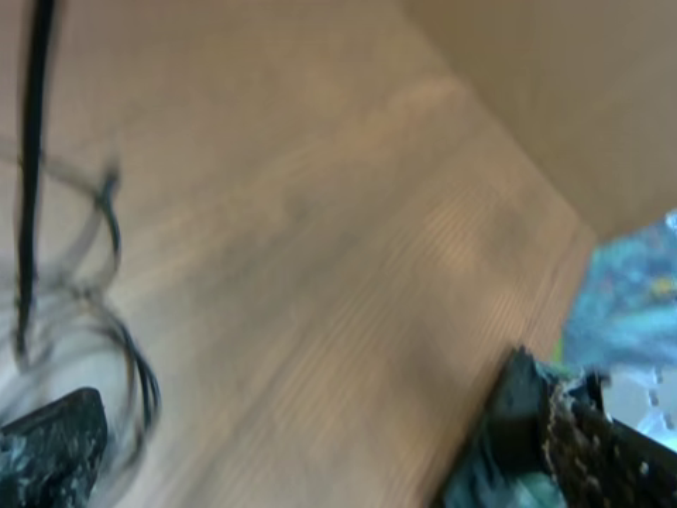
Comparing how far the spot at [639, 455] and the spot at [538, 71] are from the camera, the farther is the spot at [538, 71].
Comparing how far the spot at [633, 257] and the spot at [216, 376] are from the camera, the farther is the spot at [633, 257].
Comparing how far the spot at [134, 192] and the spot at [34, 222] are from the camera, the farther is the spot at [134, 192].
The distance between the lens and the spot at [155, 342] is 37.4 cm.
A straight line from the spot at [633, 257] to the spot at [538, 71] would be 39.5 cm long.
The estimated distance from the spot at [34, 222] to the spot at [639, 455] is 41.9 cm.
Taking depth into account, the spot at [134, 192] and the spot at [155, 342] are 14.3 cm apart.
